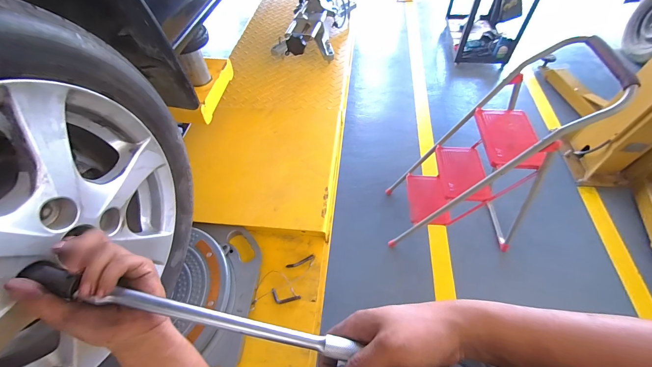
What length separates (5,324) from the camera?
28.3 centimetres

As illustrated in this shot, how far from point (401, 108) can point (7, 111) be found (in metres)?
2.105

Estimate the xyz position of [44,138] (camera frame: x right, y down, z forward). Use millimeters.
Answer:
(-302, -48, 301)

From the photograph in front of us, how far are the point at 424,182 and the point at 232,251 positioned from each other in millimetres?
1099

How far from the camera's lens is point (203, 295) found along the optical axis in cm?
59.9

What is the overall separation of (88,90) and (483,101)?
1.249 metres

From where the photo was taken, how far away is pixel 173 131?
0.494 m

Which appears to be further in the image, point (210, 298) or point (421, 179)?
point (421, 179)

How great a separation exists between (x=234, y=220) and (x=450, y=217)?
103.3 centimetres

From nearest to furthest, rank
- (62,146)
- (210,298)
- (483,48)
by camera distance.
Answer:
(62,146), (210,298), (483,48)

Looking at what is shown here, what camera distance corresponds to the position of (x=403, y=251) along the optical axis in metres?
1.476

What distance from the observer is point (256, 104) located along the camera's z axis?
0.935 meters

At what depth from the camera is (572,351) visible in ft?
0.759

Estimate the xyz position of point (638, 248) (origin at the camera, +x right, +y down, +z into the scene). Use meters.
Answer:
(1.646, 0.340, 1.474)

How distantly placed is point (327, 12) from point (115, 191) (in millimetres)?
944

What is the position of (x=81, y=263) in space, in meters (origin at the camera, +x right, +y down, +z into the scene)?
(-0.248, 0.082, 0.284)

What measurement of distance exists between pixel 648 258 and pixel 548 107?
1.107m

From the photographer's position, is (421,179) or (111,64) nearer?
(111,64)

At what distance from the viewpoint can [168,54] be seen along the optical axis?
1.526 feet

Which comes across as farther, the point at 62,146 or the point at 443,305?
the point at 62,146

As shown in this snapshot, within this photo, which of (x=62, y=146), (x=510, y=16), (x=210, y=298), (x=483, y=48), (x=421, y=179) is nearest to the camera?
(x=62, y=146)

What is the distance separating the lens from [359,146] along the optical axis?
2.121 metres

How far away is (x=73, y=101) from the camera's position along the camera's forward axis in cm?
33.1
